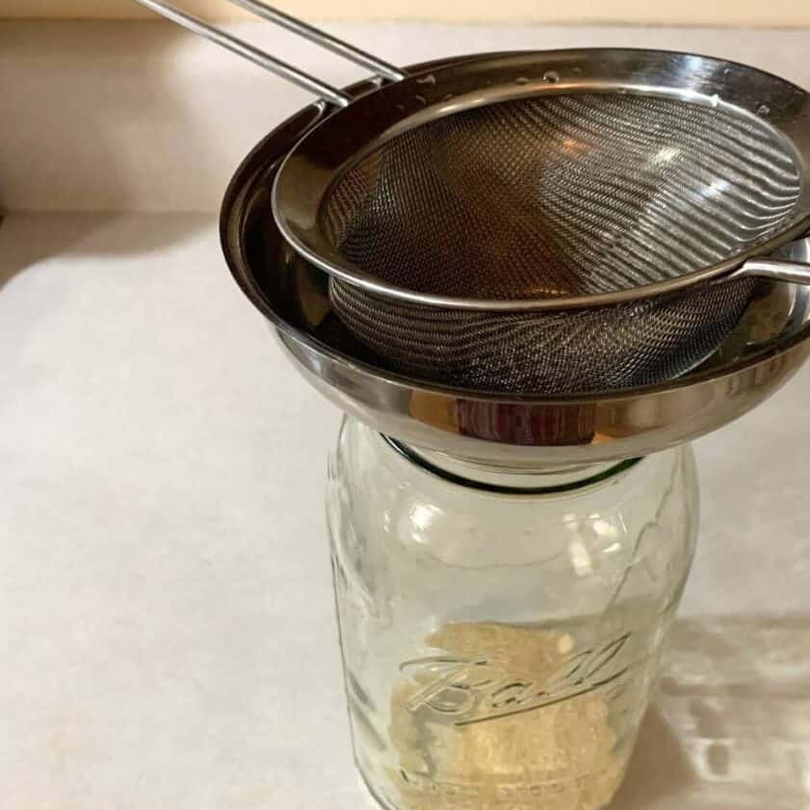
[request] The mason jar mouth — real length?
A. 2 cm
B. 11 cm
C. 6 cm
D. 4 cm
[reply] C
[request] What is the depth value of the glass mason jar?
A. 45 cm
B. 23 cm
C. 89 cm
D. 11 cm
[reply] A
[request] Guess how far the mason jar mouth is from the lens.
A. 21 cm
B. 72 cm
C. 39 cm
D. 132 cm
[reply] C
